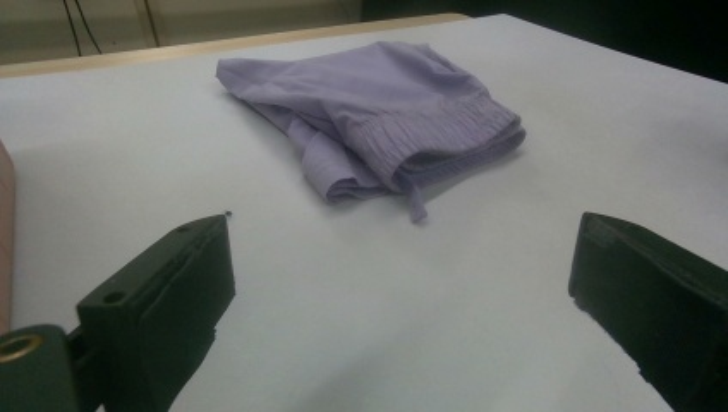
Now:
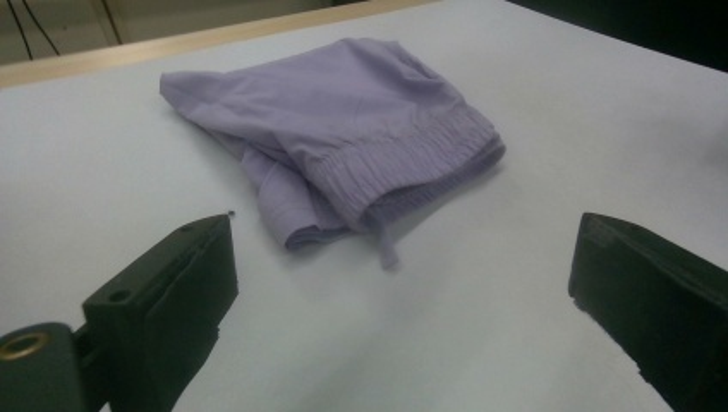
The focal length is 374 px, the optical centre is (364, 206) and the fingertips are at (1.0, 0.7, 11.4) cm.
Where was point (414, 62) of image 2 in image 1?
[442, 60]
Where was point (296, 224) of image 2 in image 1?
[337, 175]
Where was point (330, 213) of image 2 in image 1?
[366, 174]
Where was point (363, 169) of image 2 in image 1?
[398, 132]
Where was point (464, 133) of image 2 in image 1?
[488, 114]
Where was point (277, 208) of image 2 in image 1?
[320, 164]
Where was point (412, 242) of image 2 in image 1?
[440, 205]
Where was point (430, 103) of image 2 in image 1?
[456, 95]
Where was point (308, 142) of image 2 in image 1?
[351, 109]
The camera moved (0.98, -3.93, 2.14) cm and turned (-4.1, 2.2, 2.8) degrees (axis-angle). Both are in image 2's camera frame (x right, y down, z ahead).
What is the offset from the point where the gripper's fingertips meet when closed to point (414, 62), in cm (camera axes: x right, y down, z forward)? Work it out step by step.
In image 1: (442, 60)
Lens distortion: small
With the camera's turn undone = (442, 60) rotated by (4.1, -2.2, -2.8) degrees = (421, 26)
Shift in y = 26 - 62 = -36 px
Pixels from centre = 26 - 206 = -180 px
Depth = (focal length × move down - pixels from centre × move ahead) / shift = (374 × (-3.93) - (-180) × 2.14) / (-36) = (-1469.82 - (-385.2)) / (-36) = -1084.62 / (-36) = 30.1 cm
Right of the camera = (x - centre x) × depth / focal length = (414 - 364) × 30.1 / 374 = 4.0 cm
Down from the camera = (y - centre y) × depth / focal length = (62 - 206) × 30.1 / 374 = -11.6 cm
Offset = (right, down, depth) - fingertips = (4.0, -11.6, 30.1) - (1.0, 0.7, 11.4) = (3.0, -12.3, 18.7) cm
Would the fingertips close on that exact spot? no
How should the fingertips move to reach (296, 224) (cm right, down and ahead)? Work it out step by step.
In image 1: (337, 175)
Lens distortion: small
With the camera's turn undone = (337, 175) rotated by (4.1, -2.2, -2.8) degrees = (320, 149)
Shift in y = 149 - 224 = -75 px
Pixels from centre = 149 - 206 = -57 px
Depth = (focal length × move down - pixels from centre × move ahead) / shift = (374 × (-3.93) - (-57) × 2.14) / (-75) = (-1469.82 - (-121.98)) / (-75) = -1347.84 / (-75) = 18.0 cm
Right of the camera = (x - centre x) × depth / focal length = (296 - 364) × 18.0 / 374 = -3.3 cm
Down from the camera = (y - centre y) × depth / focal length = (224 - 206) × 18.0 / 374 = 0.9 cm
Offset = (right, down, depth) - fingertips = (-3.3, 0.9, 18.0) - (1.0, 0.7, 11.4) = (-4.3, 0.2, 6.6) cm
Would the fingertips close on that exact spot? no
